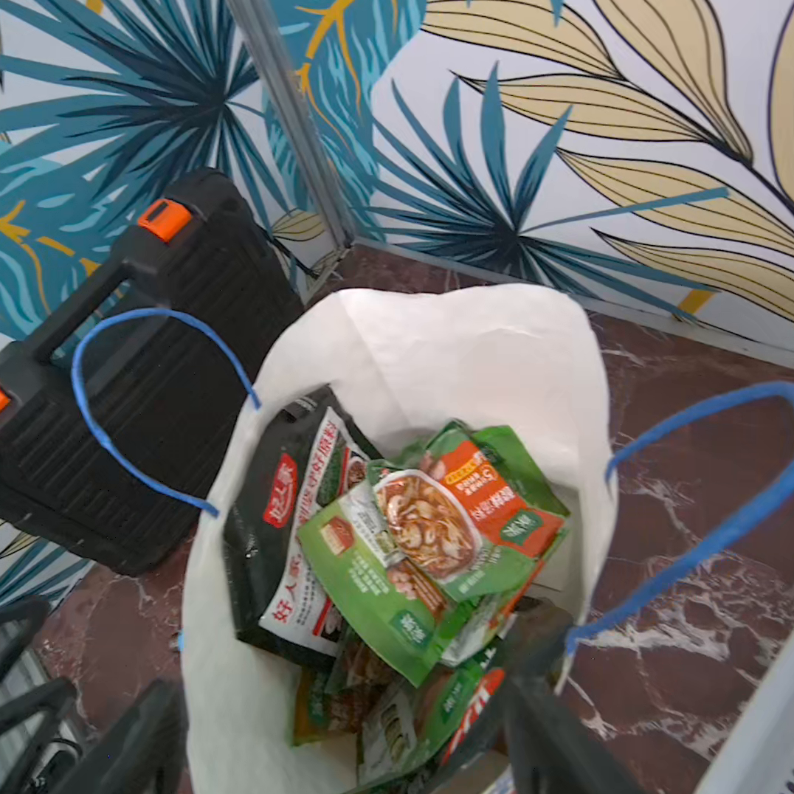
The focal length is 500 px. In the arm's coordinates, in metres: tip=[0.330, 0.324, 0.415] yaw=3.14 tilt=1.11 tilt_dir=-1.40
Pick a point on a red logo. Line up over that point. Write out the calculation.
Red logo: at (283, 486)
Going straight down, the gripper lands at: (504, 784)
Offset right in the image ≈ -0.101 m
Offset up in the image ≈ 0.149 m
Image right, in the arm's axes = (cos(yaw), sin(yaw)) = (cos(3.14), sin(3.14)) = (-1.000, 0.002)
Image up, in the arm's axes = (-sin(yaw), cos(yaw)) = (-0.002, -1.000)
Move = offset right * image right + offset up * image up = -0.101 * (-1.000, 0.002) + 0.149 * (-0.002, -1.000) = (0.101, -0.149) m
Target = tip + move = (0.330, 0.324) + (0.101, -0.149) = (0.431, 0.175) m
Distance to move = sqrt(0.101^2 + (-0.149)^2) = 0.180 m
Lined up already (within 0.02 m)? 0.180 >= 0.02, so no
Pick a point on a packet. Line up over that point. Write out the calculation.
Packet: at (313, 452)
Going straight down, the gripper lands at: (504, 784)
Offset right in the image ≈ -0.087 m
Offset up in the image ≈ 0.181 m
Image right, in the arm's axes = (cos(yaw), sin(yaw)) = (cos(3.14), sin(3.14)) = (-1.000, 0.002)
Image up, in the arm's axes = (-sin(yaw), cos(yaw)) = (-0.002, -1.000)
Move = offset right * image right + offset up * image up = -0.087 * (-1.000, 0.002) + 0.181 * (-0.002, -1.000) = (0.087, -0.181) m
Target = tip + move = (0.330, 0.324) + (0.087, -0.181) = (0.417, 0.143) m
Distance to move = sqrt(0.087^2 + (-0.181)^2) = 0.201 m
Lined up already (within 0.02 m)? 0.201 >= 0.02, so no
